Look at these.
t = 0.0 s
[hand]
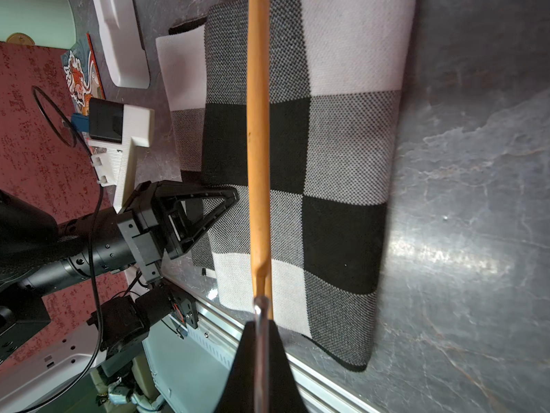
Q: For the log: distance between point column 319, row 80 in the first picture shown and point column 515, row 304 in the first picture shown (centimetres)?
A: Approximately 18.9cm.
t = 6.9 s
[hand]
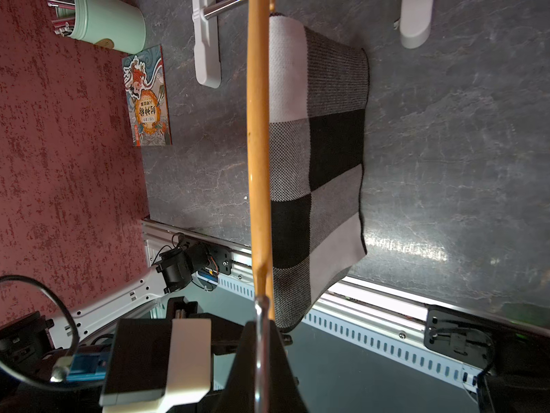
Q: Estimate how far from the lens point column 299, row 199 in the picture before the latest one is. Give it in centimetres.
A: Approximately 20.5cm.
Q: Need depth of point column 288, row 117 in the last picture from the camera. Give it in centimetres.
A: Approximately 21.5cm.
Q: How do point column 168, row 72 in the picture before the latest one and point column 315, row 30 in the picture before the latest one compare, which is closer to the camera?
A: Point column 315, row 30 in the picture before the latest one.
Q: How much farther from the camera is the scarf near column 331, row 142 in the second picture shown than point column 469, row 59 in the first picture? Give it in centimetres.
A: 15.0cm.
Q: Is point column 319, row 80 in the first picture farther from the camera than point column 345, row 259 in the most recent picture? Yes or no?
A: No.
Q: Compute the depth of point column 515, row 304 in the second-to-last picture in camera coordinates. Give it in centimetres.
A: Approximately 16.2cm.
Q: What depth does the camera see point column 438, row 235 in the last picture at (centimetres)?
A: Approximately 36.3cm.
